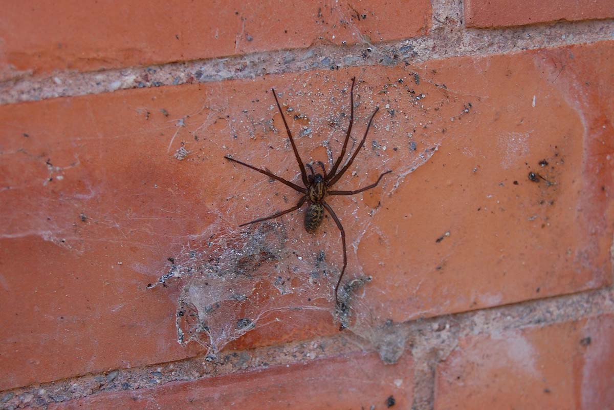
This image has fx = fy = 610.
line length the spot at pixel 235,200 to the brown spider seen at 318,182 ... 2.4 centimeters
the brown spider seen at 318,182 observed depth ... 17.5 centimeters
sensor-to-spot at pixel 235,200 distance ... 17.0 centimeters
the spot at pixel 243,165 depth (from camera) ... 16.7 centimeters
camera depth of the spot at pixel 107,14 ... 15.4 centimeters
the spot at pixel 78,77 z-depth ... 15.5 centimeters
